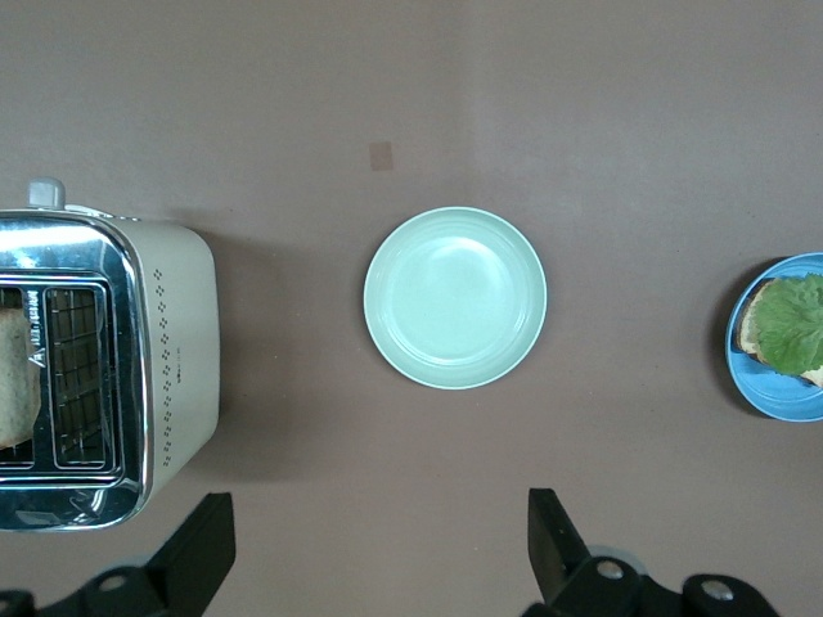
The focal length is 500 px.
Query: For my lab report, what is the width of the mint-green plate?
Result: My estimate is 7.8 in.
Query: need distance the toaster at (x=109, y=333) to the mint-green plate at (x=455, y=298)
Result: Roughly 13.1 in in a straight line.
